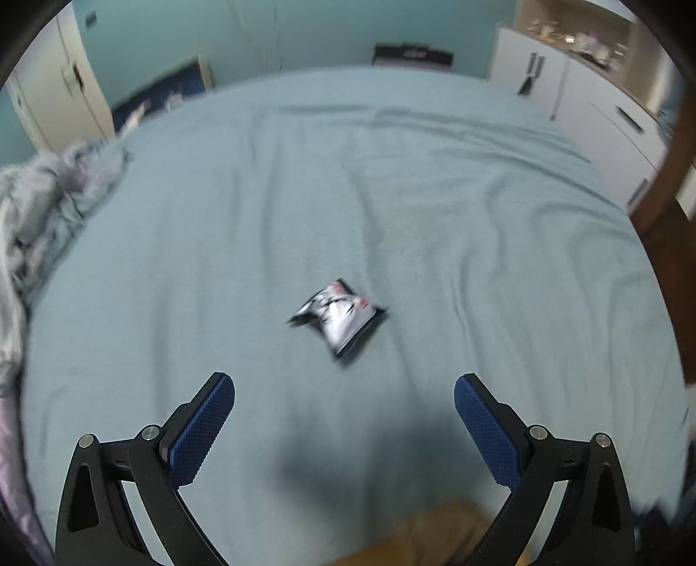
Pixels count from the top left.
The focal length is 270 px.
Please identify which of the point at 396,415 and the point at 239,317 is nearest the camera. The point at 396,415.
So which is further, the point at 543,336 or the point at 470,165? The point at 470,165.
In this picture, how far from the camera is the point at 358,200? 0.270 m.
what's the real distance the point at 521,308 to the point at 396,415 0.153 m.
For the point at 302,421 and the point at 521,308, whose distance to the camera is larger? The point at 521,308.
